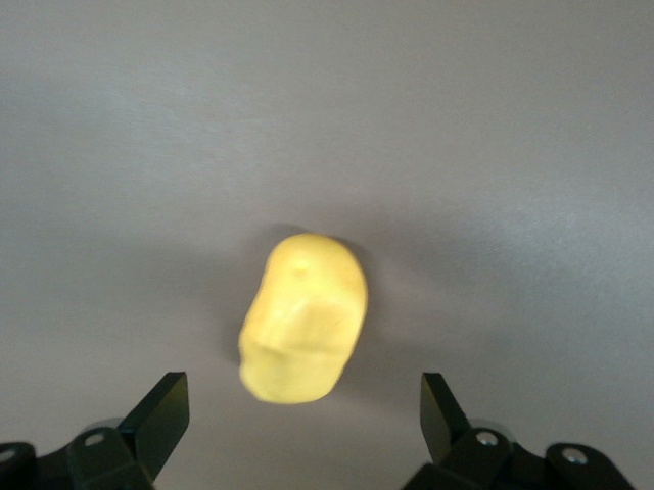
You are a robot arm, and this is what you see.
Q: Would you mind estimating how wide the potato at (304, 317) is, in inches?
A: 2.0
Q: Depth of the potato at (304, 317) from the viewer, in inches?
A: 6.9
Q: Looking at this picture, how long is the potato at (304, 317), in inches?
A: 3.2
